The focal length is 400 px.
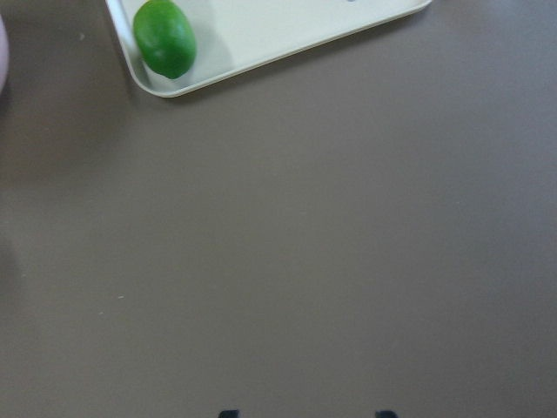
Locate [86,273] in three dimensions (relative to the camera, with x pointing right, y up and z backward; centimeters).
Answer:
(-17.1, -5.5, -36.0)

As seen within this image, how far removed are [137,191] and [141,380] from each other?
16.5cm

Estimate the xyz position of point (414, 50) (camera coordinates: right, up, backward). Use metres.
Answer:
(0.129, 0.153, -0.383)

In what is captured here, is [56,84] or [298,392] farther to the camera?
[56,84]

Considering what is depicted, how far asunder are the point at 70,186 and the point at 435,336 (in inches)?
13.80

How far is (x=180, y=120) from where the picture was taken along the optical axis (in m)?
0.377

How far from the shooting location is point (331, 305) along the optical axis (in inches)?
13.90

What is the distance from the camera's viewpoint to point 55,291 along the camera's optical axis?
0.358 m

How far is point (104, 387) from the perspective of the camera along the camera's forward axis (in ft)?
1.137

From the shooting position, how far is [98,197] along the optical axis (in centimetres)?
36.8

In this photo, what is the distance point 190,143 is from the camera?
1.227ft

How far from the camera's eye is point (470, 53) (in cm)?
38.2

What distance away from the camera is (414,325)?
0.349 meters

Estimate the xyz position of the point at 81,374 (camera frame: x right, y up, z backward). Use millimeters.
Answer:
(-170, -141, -348)

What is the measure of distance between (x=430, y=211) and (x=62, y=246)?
1.088 ft

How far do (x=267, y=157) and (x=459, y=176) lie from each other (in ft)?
0.573

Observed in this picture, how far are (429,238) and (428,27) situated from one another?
201mm

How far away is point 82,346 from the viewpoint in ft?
1.152

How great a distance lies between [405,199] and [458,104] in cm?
10.4

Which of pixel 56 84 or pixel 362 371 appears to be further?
pixel 56 84

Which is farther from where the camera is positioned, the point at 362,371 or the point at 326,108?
the point at 326,108
